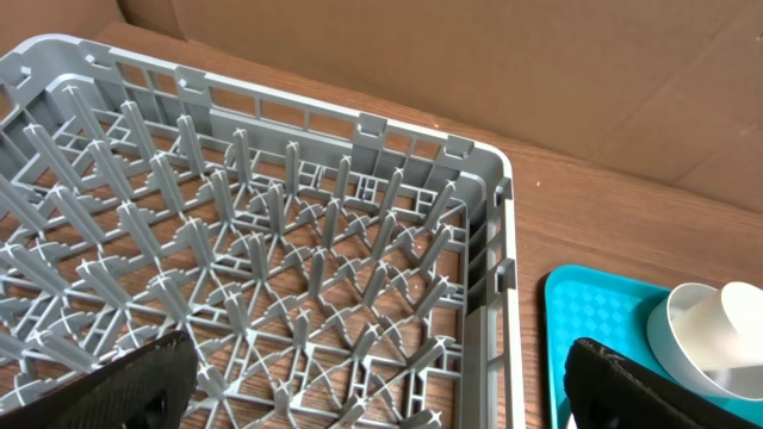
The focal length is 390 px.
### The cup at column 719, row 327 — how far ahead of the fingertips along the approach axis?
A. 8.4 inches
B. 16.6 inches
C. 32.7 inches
A.

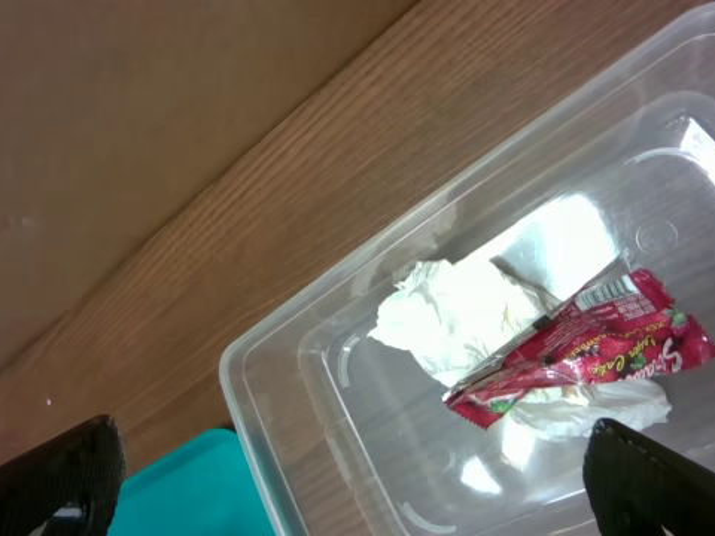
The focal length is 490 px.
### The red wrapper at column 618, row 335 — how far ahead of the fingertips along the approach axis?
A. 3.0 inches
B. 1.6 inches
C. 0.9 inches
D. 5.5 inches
D.

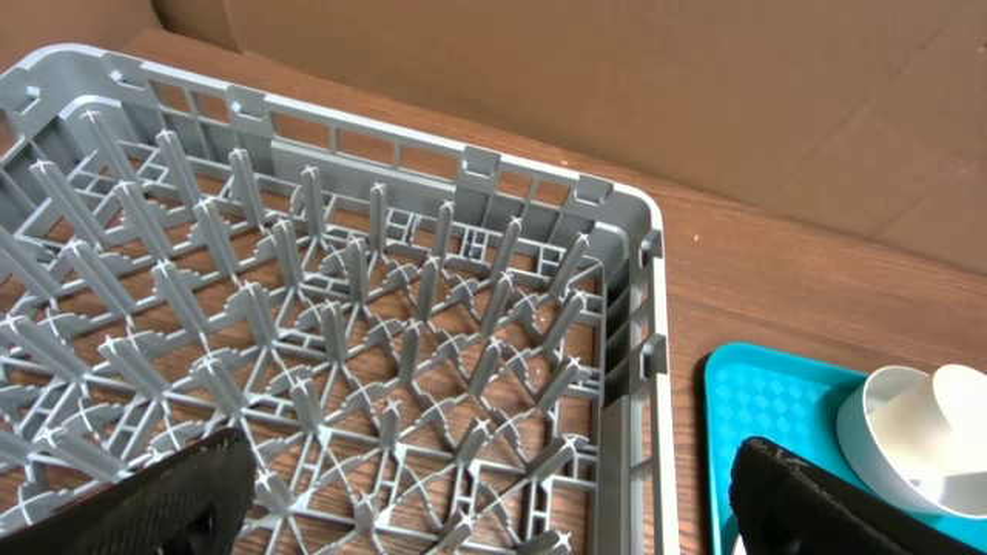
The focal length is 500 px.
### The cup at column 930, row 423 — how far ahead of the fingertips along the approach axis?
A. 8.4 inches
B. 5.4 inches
A.

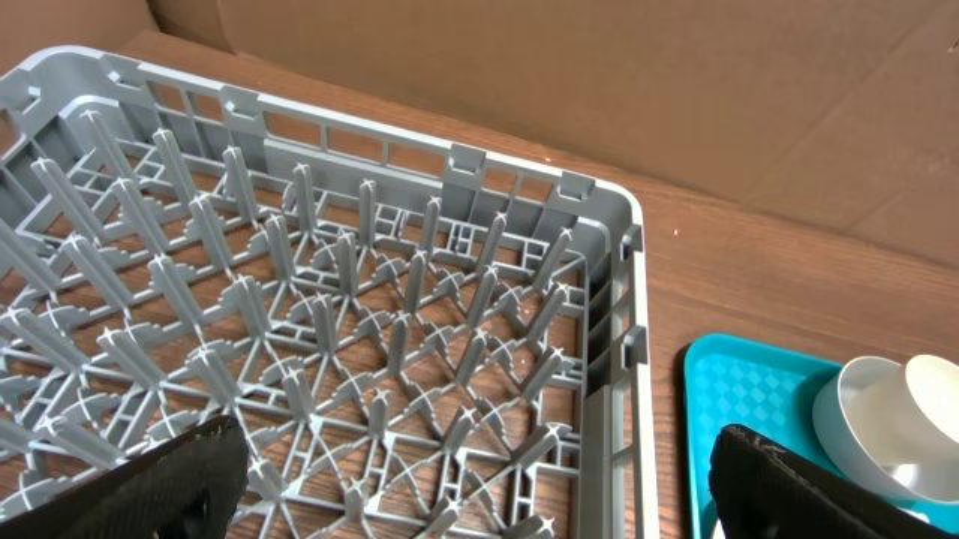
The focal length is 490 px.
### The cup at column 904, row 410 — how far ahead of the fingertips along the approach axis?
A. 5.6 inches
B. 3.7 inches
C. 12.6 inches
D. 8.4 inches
D.

